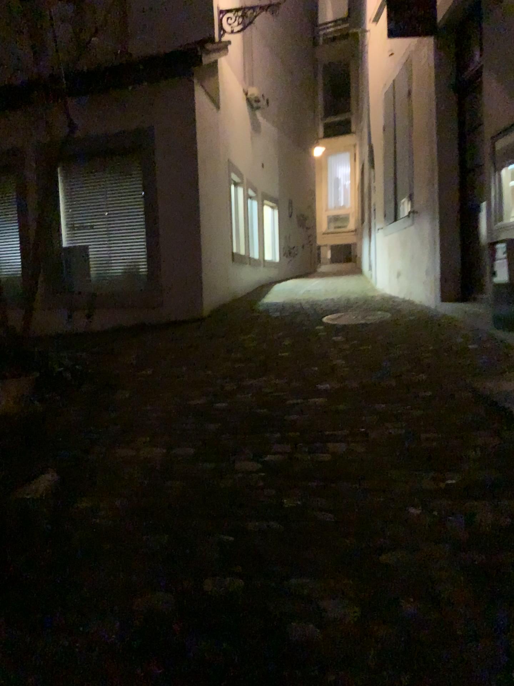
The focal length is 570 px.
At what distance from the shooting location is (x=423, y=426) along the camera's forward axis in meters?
2.74

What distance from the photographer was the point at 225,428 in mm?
2861

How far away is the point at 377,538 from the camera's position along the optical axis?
187 cm

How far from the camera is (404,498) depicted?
2104 millimetres

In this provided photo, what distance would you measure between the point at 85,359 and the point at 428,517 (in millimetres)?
3081

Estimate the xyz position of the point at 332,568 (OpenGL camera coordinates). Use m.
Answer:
(0.23, -0.71, -1.74)

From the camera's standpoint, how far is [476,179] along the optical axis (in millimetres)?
4625

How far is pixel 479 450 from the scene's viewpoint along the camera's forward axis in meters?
2.39

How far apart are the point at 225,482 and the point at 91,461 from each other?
2.17ft

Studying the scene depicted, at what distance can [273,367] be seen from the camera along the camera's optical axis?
13.0ft

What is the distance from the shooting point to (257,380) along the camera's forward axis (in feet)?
12.0

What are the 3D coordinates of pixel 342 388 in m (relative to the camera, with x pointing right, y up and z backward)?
(0.52, -0.32, -3.38)

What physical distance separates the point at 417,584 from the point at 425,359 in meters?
2.34

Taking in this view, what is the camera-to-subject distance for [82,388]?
3.65m

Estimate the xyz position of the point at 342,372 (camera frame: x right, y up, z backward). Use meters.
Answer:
(0.57, -0.24, -3.72)

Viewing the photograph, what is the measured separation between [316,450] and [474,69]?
3651 millimetres
